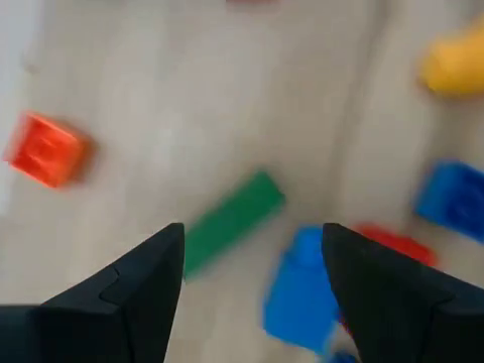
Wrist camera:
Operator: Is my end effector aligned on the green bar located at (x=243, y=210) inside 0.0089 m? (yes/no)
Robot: no
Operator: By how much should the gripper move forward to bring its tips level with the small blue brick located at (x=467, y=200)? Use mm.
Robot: roughly 60 mm
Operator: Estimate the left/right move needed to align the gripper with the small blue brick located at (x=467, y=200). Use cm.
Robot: 11.8 cm to the right
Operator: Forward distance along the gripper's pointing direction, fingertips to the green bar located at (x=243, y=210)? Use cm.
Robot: roughly 6.9 cm
